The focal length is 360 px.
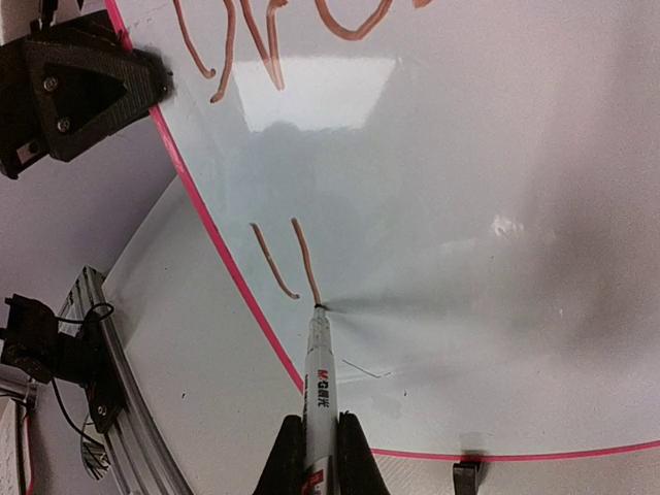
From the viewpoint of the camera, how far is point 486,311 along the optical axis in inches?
4.67

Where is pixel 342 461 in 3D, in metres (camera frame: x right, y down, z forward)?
(0.005, 0.048, 0.070)

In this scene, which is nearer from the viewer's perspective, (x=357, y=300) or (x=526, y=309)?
(x=526, y=309)

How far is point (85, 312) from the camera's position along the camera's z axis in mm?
485

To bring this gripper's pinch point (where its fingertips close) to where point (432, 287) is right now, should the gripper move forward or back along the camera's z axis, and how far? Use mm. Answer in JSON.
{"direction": "forward", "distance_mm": 27}

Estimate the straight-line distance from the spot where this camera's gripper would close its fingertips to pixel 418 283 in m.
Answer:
0.058

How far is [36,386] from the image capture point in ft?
1.697

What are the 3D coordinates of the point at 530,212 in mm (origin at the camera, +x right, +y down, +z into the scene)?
(62, -11, 94)

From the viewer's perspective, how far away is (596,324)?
4.04 inches

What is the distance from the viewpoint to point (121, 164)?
19.55 inches

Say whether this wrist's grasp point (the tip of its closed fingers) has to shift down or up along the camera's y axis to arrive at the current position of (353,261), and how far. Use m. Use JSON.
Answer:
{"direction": "up", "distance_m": 0.047}

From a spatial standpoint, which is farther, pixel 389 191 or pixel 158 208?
pixel 158 208

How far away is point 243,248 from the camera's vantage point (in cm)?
14.4

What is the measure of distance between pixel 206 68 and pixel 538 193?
0.371 ft

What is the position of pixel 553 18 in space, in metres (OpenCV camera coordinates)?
(0.058, -0.058, 0.063)

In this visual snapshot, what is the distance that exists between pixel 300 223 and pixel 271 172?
2.1 centimetres

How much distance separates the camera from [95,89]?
13.3 cm

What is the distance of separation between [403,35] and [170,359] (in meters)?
0.387

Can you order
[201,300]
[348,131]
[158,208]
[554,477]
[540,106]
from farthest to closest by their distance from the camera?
[158,208], [201,300], [554,477], [348,131], [540,106]

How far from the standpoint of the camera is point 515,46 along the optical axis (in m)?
0.072

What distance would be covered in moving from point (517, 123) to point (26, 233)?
63.4 centimetres

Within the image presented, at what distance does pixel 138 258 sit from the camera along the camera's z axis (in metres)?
0.495

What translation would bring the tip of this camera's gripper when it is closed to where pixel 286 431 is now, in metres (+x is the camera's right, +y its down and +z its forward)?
(-0.011, -0.005, -0.012)

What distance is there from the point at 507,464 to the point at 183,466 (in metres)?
0.293

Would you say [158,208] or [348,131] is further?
[158,208]

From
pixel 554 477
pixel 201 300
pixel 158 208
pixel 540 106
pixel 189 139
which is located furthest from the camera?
pixel 158 208

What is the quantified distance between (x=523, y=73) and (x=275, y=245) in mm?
104
